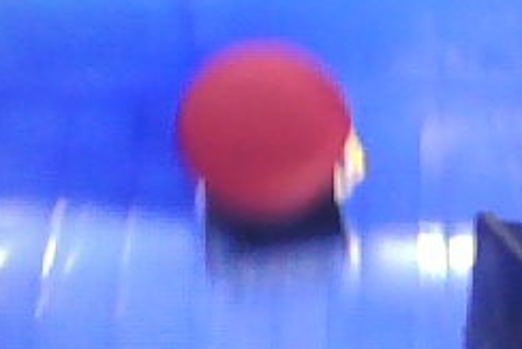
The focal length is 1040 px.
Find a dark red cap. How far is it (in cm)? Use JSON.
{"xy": [264, 127], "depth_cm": 22.1}
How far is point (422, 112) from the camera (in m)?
0.30
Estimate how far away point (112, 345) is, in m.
0.27
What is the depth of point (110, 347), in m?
0.27
